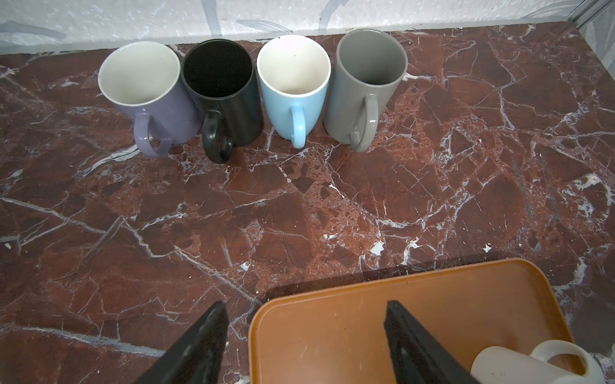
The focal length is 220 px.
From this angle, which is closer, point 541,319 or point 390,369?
point 390,369

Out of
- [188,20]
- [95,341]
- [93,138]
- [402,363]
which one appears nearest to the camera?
[402,363]

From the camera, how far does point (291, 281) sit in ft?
0.879

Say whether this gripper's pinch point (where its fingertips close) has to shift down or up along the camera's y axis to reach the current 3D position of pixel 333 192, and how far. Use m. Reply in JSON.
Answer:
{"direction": "up", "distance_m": 0.049}

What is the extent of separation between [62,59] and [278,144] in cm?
37.0

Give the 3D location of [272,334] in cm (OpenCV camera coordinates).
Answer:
(-3.9, 15.2, 24.5)

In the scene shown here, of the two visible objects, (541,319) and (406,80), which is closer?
(541,319)

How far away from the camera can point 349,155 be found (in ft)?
1.076

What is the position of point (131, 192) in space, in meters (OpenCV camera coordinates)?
(-0.233, 0.001, 0.286)

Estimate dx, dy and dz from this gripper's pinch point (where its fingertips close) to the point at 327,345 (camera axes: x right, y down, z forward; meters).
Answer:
(0.025, 0.115, 0.152)

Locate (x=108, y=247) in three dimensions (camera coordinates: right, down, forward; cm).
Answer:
(-24.4, 6.5, 26.4)

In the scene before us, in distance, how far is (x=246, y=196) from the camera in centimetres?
29.7

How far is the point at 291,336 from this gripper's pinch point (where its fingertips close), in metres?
0.185

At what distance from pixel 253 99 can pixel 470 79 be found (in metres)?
0.400

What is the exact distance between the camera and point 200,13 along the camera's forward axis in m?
0.372

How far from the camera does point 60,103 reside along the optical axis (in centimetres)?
31.9

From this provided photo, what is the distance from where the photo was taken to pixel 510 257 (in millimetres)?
283

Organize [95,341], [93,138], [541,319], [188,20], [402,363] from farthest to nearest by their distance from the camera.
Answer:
[188,20] → [93,138] → [541,319] → [95,341] → [402,363]

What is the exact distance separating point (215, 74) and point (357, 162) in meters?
0.224

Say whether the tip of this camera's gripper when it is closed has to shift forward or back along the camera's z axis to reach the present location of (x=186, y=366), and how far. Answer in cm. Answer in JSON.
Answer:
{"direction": "back", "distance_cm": 2.9}

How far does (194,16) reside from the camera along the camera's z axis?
1.228 ft

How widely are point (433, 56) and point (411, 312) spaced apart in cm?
41.8

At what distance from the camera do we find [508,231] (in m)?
0.309

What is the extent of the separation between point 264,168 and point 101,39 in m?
0.374

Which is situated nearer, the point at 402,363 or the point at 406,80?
the point at 402,363

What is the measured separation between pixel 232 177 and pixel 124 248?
0.151 m

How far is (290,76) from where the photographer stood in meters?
0.287
